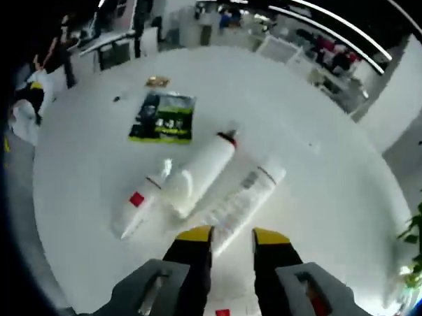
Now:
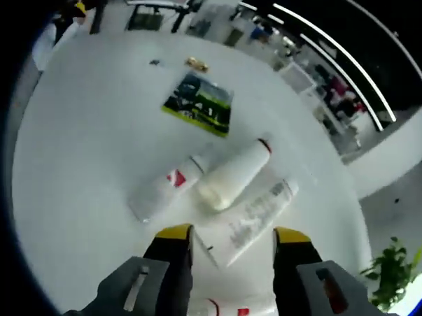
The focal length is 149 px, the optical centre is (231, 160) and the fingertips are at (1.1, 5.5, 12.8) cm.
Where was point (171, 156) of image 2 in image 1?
[138, 178]
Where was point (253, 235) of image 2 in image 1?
[230, 233]
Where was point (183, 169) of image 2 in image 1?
[141, 190]
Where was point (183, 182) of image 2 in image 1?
[142, 201]
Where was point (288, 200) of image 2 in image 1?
[269, 187]
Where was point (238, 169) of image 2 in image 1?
[193, 175]
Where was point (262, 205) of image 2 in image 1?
[230, 203]
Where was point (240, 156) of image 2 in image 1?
[193, 161]
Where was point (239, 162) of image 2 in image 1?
[193, 167]
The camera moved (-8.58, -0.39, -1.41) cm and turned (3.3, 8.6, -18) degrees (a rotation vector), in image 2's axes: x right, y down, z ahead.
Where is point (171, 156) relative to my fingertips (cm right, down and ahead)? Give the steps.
In image 1: (138, 178)
Lens distortion: too large to triangulate
Depth by eye ~ 17.4 cm
Right of the camera ~ -7.4 cm
Down from the camera ~ -0.5 cm
From the fingertips = (right, down, depth) - fingertips = (-7.4, -0.5, 17.4) - (1.1, 5.5, 12.8) = (-8.5, -6.0, 4.6) cm
If I closed now, would that point be between the fingertips? no
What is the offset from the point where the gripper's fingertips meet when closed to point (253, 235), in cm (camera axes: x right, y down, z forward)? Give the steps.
In image 1: (230, 233)
Lens distortion: small
Corrected for the turn = (230, 233) rotated by (-3.3, -8.6, 18) degrees = (182, 238)
Shift in x = 182 - 253 = -71 px
Pixels from centre = 182 - 231 = -49 px
Depth = (focal length * move right - pixels from centre * move ahead) / shift = (149 * (-8.58) - (-49) * (-1.41)) / (-71) = (-1278.42 - 69.09) / (-71) = -1347.51 / (-71) = 19.0 cm
Right of the camera ~ 3.1 cm
Down from the camera ~ 10.7 cm
From the fingertips = (right, down, depth) - fingertips = (3.1, 10.7, 19.0) - (1.1, 5.5, 12.8) = (2.0, 5.2, 6.2) cm
If I closed now, would that point be between the fingertips? no
